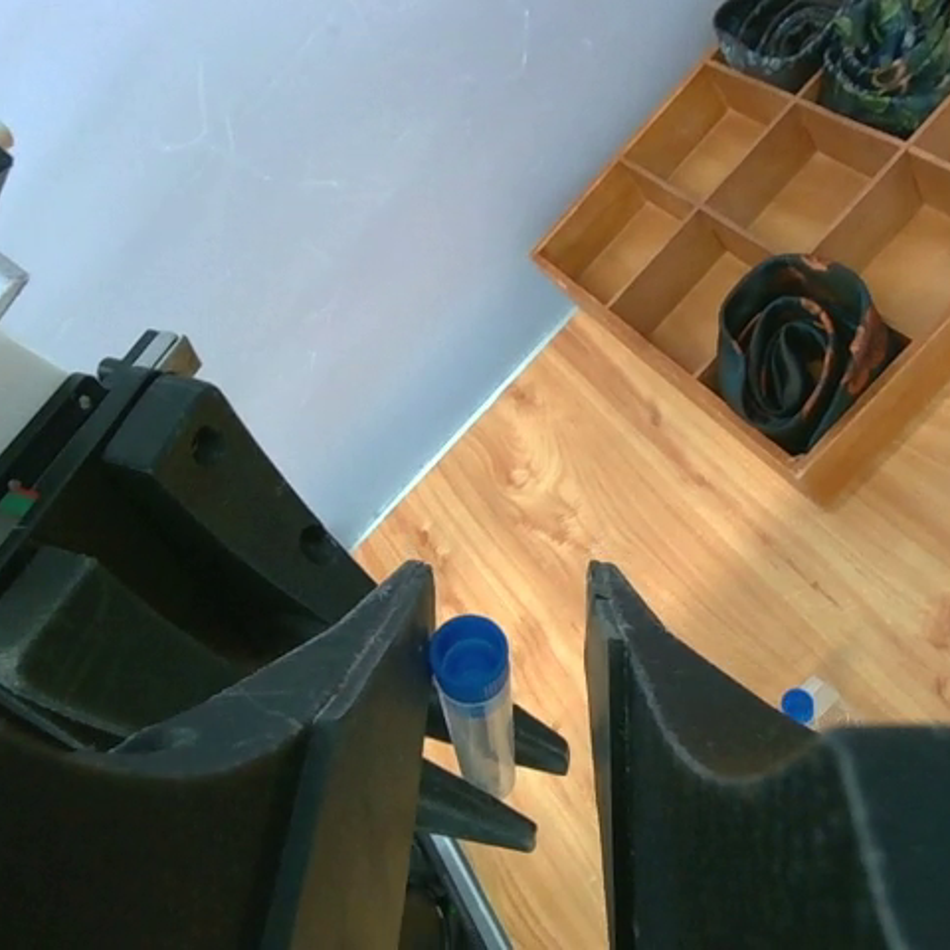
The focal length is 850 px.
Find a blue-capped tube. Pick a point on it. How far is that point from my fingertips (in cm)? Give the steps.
Where the fingertips would meet: pixel (510, 582), depth ≈ 14.9 cm
Blue-capped tube: pixel (468, 644), depth ≈ 13.7 cm
Ahead = object depth - fingertip depth = 13.7 - 14.9 = -1.2 cm
Right of the fingertips ≈ -0.6 cm
Down from the fingertips ≈ 0.8 cm
Distance = sqrt(ahead^2 + right^2 + down^2) = sqrt((-1.2)^2 + (-0.6)^2 + 0.8^2) = 1.6 cm
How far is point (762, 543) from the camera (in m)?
0.464
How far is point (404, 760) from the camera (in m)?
0.112
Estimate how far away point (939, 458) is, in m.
0.431
